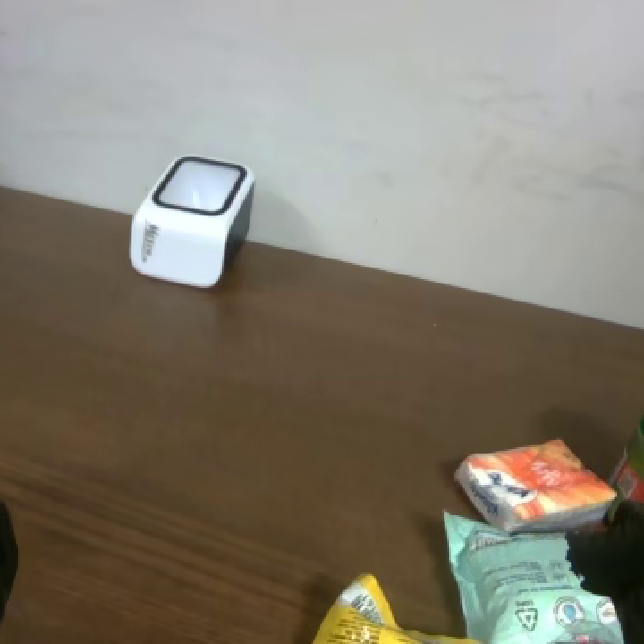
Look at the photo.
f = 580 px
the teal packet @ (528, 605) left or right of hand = Right
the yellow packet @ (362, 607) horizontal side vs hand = Right
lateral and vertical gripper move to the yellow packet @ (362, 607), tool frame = 2.4 centimetres to the right; 13.5 centimetres down
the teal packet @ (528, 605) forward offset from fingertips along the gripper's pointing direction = 10.2 centimetres
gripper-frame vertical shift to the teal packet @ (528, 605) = 14.2 centimetres down
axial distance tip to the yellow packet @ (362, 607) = 9.6 centimetres
